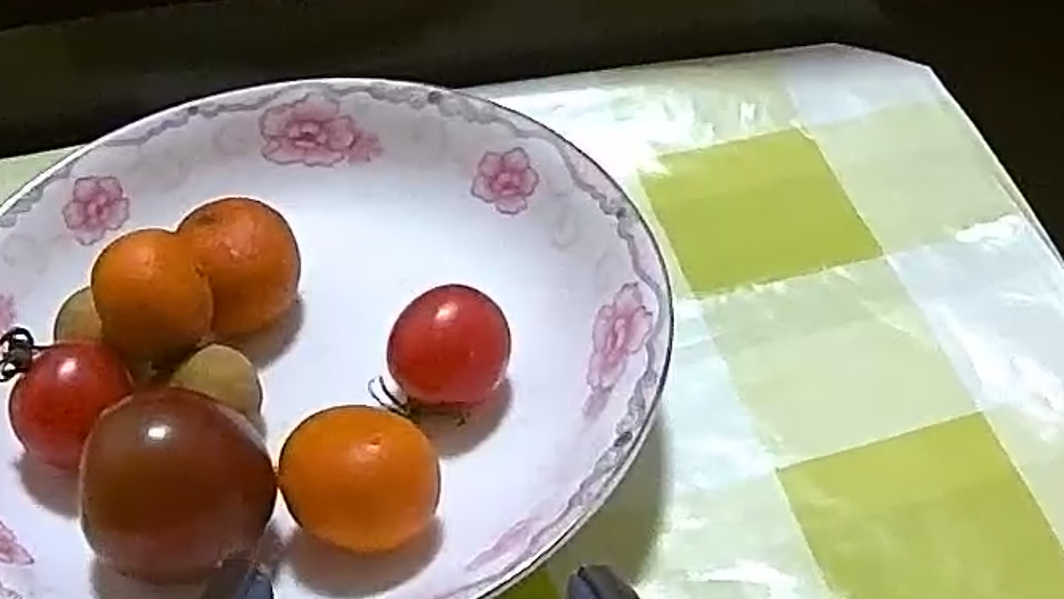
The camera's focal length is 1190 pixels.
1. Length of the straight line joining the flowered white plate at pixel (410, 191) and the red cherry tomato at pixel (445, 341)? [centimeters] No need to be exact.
7 centimeters
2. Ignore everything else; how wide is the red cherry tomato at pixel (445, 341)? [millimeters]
27 millimeters wide.
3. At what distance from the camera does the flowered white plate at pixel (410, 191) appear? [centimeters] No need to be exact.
I'd say 32 centimeters.
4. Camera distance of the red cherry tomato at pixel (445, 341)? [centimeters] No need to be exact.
26 centimeters from the camera.
